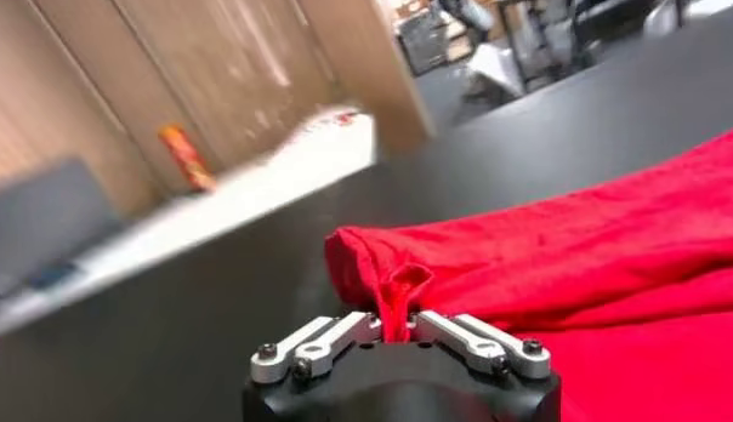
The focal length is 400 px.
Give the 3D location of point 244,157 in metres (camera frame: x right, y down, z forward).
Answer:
(-0.425, -0.188, 1.396)

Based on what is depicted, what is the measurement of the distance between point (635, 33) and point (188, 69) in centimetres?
346.3

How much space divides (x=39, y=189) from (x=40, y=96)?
55.1cm

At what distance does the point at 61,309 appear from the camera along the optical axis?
2.384ft

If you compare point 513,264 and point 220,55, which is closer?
point 513,264

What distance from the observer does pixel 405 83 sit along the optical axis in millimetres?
992

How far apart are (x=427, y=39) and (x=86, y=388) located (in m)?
6.083

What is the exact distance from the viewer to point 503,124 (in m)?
0.526

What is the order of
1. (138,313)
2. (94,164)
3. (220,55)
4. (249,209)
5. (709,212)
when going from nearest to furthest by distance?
(709,212)
(138,313)
(249,209)
(220,55)
(94,164)

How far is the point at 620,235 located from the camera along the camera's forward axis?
0.263 metres

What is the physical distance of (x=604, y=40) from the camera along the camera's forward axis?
11.045 ft

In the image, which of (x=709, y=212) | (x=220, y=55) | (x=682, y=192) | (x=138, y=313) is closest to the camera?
(x=709, y=212)

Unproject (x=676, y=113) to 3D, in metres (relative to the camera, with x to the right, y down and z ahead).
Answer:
(0.286, -0.090, 0.360)

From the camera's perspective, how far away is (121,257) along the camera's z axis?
2.985 feet

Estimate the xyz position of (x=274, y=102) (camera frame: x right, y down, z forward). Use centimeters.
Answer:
(-30.9, -36.5, 134.8)

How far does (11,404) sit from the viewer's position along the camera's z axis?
0.458 metres

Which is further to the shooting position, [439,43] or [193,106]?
[439,43]

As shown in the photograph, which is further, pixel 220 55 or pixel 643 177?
pixel 220 55

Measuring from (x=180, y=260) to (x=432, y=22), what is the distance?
18.939 ft

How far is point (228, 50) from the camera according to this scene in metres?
1.268

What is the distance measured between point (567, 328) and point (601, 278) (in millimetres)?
39

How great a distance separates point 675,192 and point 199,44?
132.6cm

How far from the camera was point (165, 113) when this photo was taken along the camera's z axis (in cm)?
134.5
